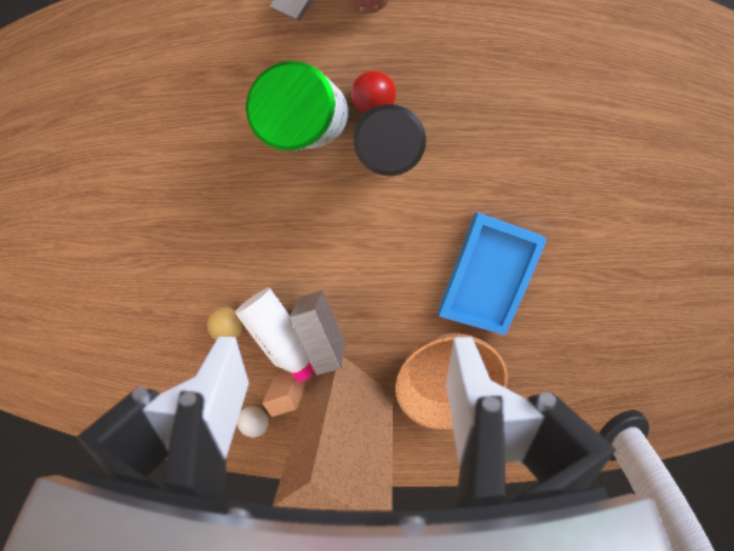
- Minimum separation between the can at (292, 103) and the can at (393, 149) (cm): 2
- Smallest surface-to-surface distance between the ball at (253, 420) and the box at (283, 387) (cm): 4
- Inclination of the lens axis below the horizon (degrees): 71
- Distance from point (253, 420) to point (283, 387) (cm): 8
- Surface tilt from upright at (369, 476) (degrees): 0
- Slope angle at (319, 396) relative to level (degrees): 90
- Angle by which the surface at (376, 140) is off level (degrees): 0
